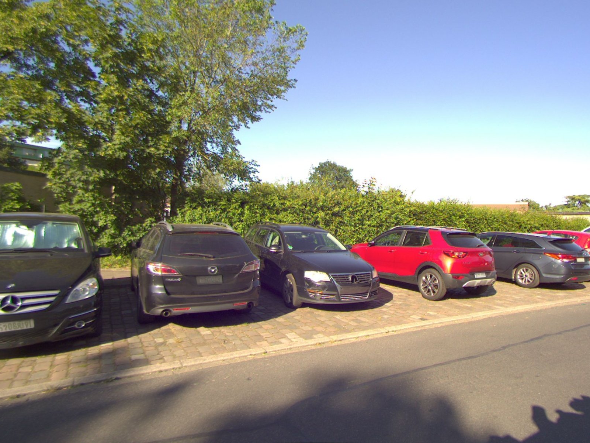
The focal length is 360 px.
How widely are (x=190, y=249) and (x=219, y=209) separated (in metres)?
6.37

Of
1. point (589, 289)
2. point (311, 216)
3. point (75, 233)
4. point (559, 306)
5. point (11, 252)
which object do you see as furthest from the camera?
point (311, 216)

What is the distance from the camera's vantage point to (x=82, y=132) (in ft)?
30.7

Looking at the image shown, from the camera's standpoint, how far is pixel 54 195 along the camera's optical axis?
1115cm

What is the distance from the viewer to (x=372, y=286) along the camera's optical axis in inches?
252

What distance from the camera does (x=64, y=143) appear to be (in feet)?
33.5

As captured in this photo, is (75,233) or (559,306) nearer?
(75,233)

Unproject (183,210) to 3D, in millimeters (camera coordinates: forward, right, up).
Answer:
(11272, -3358, 310)

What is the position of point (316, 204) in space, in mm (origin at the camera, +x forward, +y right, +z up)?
(13233, 824, 602)

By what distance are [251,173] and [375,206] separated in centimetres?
513

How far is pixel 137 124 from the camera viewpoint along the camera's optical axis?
360 inches

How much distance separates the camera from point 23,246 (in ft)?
16.5

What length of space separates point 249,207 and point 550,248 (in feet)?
28.5

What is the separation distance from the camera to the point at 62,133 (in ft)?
29.1

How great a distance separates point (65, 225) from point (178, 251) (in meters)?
2.01

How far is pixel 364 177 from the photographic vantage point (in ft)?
47.9

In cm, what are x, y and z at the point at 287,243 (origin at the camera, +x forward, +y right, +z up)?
(772, -15, -44)

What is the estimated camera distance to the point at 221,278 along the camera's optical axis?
542cm

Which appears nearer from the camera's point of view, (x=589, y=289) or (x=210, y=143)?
(x=589, y=289)

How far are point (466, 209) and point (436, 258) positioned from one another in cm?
1131

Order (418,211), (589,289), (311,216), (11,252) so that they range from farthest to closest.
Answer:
(418,211) → (311,216) → (589,289) → (11,252)

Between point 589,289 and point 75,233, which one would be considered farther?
point 589,289

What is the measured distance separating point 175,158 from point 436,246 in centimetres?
872
